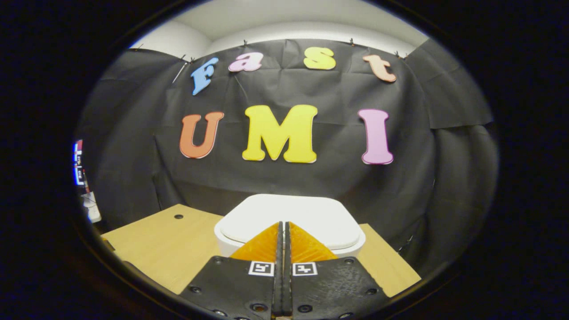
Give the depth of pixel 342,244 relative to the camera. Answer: approximately 0.133 metres
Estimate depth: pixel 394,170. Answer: approximately 0.550 metres
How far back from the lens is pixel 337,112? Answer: approximately 0.599 metres
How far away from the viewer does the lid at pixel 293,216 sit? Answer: approximately 0.209 metres
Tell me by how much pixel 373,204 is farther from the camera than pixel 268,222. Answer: approximately 0.407 metres
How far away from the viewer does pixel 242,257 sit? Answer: approximately 0.078 metres
